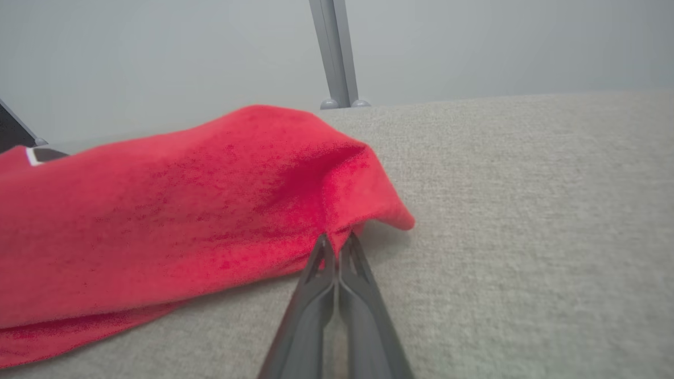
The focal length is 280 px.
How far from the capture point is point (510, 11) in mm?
405

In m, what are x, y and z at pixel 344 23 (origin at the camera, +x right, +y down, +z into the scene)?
(0.011, -0.266, 0.472)

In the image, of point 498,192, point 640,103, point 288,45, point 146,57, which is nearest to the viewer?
point 498,192

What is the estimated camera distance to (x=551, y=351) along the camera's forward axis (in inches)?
2.91

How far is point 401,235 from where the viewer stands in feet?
0.38

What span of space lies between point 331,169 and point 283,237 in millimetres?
31

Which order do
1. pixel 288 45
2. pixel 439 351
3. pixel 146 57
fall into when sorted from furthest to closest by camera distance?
1. pixel 146 57
2. pixel 288 45
3. pixel 439 351

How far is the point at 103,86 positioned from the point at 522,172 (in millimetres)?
893

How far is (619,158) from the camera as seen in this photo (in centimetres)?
13.3

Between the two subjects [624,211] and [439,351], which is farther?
[624,211]

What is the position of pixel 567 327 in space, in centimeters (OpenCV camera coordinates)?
(6.7, 4.0, 7.8)

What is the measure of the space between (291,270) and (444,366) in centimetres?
5.9

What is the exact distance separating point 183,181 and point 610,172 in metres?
0.18

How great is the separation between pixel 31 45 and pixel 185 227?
94.9cm

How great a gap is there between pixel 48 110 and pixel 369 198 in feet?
3.66

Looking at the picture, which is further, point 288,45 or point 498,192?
point 288,45

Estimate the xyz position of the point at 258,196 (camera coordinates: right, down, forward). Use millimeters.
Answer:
(-28, 3, 97)

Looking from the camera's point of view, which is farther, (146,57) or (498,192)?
(146,57)

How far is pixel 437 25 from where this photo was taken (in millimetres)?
439

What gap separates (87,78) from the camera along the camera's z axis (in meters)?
0.68

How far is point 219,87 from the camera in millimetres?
618

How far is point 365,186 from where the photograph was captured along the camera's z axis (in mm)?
98

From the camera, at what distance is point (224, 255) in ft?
0.33
